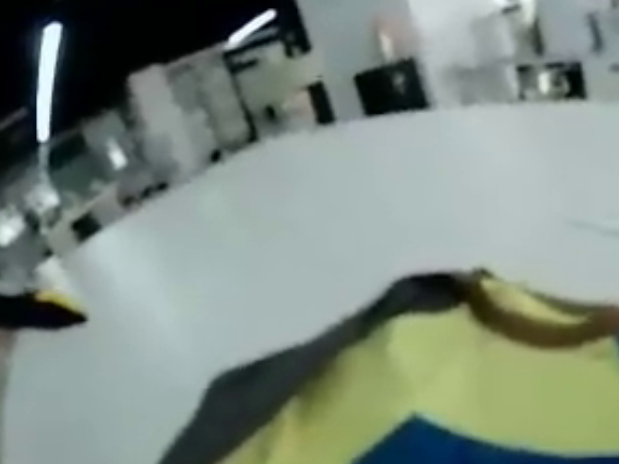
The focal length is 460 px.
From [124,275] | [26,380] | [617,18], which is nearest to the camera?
[26,380]

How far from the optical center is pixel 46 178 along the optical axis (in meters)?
5.172

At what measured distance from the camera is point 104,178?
18.075ft

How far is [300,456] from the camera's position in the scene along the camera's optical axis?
0.236m

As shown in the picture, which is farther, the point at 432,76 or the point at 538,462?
the point at 432,76

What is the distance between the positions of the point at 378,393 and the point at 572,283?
17.0 centimetres

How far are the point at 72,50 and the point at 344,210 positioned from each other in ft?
17.278

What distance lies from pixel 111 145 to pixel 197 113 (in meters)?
1.240

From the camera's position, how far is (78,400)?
1.420 feet

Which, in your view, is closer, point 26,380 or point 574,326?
point 574,326

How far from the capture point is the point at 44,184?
203.09 inches

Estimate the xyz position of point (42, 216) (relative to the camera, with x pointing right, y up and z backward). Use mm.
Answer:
(-3327, 357, -4944)

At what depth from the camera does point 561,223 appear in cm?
38.3

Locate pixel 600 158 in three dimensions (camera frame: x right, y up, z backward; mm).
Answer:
(374, 116, -509)

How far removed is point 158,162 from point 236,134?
3.788 ft

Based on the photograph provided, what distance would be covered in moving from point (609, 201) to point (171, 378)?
1.523 ft

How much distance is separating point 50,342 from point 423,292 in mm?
641

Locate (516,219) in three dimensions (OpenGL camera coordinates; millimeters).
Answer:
(205, 18, -424)

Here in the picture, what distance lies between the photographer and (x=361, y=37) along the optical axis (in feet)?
9.411

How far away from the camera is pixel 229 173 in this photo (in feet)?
4.699

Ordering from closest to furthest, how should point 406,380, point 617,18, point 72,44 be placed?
point 406,380 → point 617,18 → point 72,44

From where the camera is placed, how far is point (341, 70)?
3.141 metres

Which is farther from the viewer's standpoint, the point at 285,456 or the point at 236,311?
the point at 236,311
